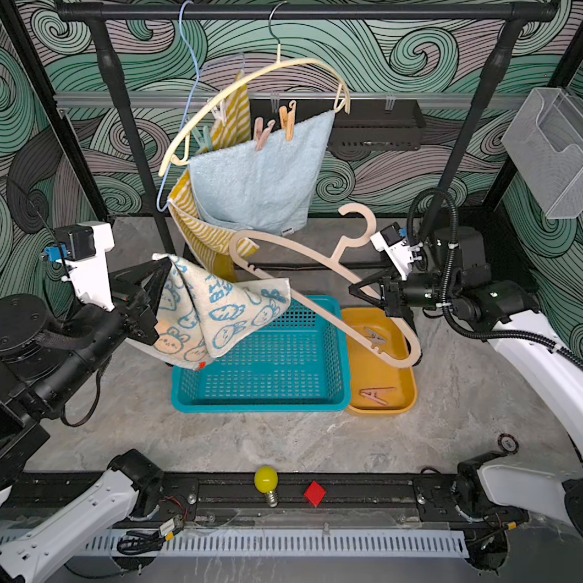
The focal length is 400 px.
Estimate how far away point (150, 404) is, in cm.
87.0
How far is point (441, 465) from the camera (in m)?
0.80
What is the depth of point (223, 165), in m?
0.64
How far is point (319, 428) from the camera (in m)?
0.84
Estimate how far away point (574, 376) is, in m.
0.46
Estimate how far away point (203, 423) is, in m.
0.84
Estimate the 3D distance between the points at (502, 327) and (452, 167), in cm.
32.9
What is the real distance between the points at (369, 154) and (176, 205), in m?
0.68
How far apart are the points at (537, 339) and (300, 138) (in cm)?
47.3
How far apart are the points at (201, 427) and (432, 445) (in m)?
0.48
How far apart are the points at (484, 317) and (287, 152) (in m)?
0.41
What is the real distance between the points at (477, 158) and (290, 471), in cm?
94.3
